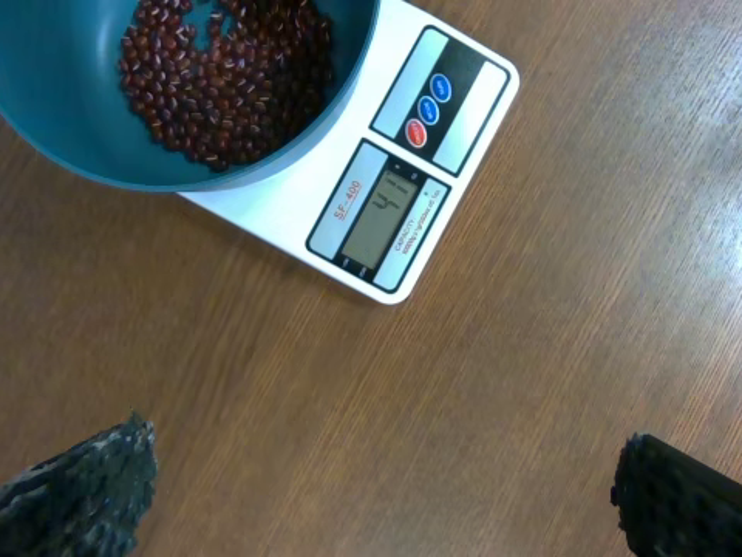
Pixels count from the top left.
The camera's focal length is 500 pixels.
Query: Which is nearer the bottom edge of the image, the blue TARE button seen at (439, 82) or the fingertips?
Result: The fingertips are nearer the bottom of the image than the blue TARE button seen at (439, 82).
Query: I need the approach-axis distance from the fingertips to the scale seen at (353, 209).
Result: Approx. 7.5 inches.
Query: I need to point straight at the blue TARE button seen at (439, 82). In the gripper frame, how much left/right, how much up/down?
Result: The gripper should go 1.0 inches right and 1.9 inches up.
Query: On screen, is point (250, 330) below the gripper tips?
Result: No.
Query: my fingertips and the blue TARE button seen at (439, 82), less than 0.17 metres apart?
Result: No.
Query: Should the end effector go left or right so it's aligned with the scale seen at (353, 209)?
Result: Looks like left.
